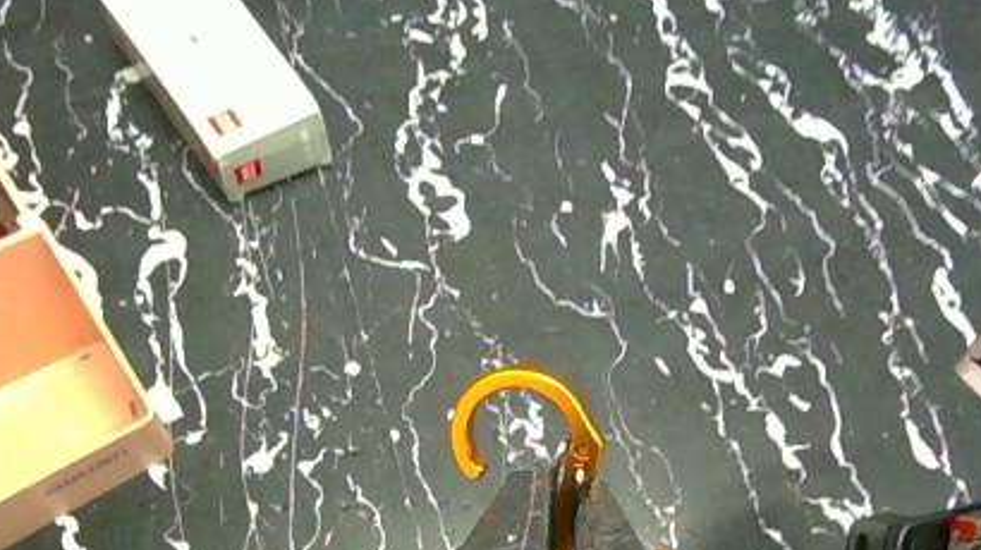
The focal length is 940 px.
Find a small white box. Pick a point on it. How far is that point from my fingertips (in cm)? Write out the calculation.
Where the fingertips would meet: at (562, 498), depth ≈ 14.9 cm
Small white box: at (252, 123), depth ≈ 41.4 cm
Ahead = object depth − fingertip depth = 41.4 − 14.9 = 26.5 cm
Right of the fingertips ≈ -14.0 cm
Down from the fingertips ≈ -13.2 cm
Distance = √(ahead² + right² + down²) = √(26.5² + (-14.0)² + (-13.2)²) = 32.7 cm
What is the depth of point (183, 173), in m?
0.44
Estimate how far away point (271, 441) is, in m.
0.40
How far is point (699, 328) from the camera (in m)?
0.46
